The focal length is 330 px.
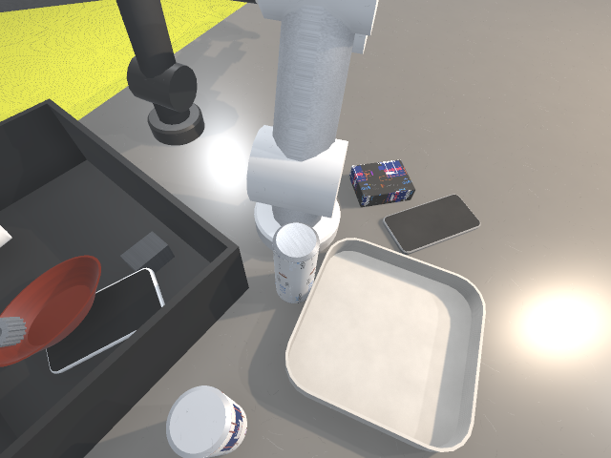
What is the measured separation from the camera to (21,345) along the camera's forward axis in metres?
0.375

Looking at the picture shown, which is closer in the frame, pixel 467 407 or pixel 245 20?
pixel 467 407

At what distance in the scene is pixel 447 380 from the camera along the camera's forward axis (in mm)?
418

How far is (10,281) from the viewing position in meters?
0.463

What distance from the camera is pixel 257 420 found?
1.271 ft

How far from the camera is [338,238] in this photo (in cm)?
52.9

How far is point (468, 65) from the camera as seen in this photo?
0.821m

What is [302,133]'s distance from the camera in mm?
373

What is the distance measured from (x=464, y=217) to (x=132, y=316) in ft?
1.690

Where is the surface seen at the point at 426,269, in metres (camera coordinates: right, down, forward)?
(0.175, 0.059, 0.479)

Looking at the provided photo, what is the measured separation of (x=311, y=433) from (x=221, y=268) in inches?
8.57

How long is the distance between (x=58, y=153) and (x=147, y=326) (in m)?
0.404

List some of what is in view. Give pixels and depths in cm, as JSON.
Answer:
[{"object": "plate", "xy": [52, 306], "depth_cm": 41.3}, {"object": "tray", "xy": [391, 344], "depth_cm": 43.8}, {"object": "can", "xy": [295, 260], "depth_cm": 35.6}, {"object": "phone", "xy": [431, 223], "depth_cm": 54.3}]

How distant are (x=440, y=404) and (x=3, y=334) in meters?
0.505

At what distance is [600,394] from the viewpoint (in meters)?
0.420

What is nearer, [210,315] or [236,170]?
[210,315]

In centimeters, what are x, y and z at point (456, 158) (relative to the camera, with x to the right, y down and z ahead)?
(29.3, -13.6, 64.0)
